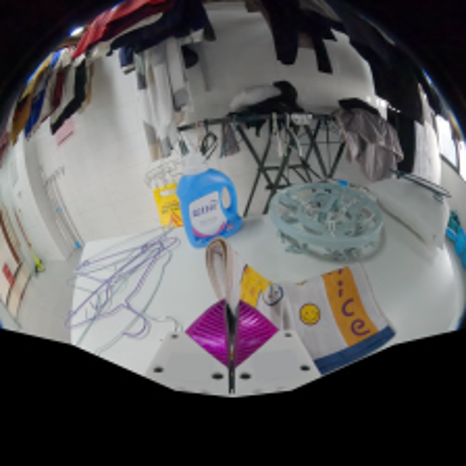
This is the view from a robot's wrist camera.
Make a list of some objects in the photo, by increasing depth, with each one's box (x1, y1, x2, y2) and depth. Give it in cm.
1. blue detergent bottle: [177, 152, 241, 248], 40.9 cm
2. black folding drying rack: [177, 112, 345, 216], 103.4 cm
3. gray cloth: [221, 123, 241, 158], 110.5 cm
4. yellow packet: [154, 183, 183, 227], 142.6 cm

